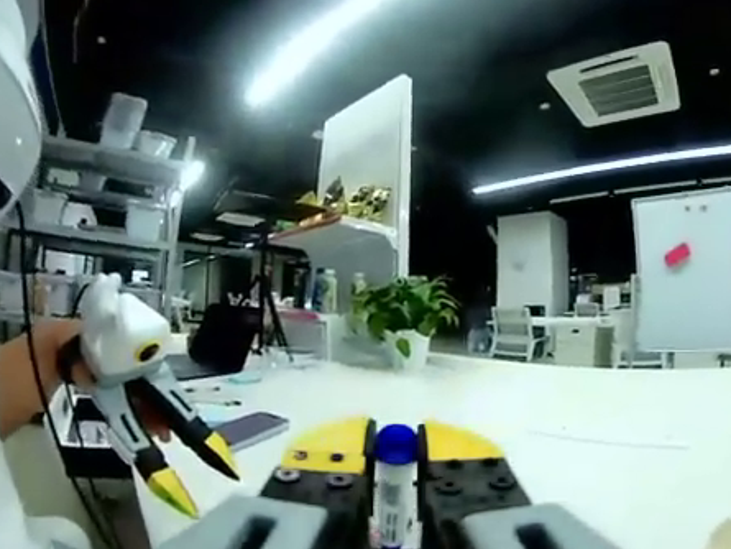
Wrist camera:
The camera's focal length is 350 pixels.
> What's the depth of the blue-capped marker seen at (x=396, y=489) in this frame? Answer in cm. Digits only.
11.3
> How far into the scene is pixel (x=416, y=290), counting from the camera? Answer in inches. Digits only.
42.8
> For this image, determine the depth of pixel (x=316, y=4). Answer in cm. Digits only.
172.7
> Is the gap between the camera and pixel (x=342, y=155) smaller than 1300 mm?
No.
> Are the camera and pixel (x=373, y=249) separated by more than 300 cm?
No.
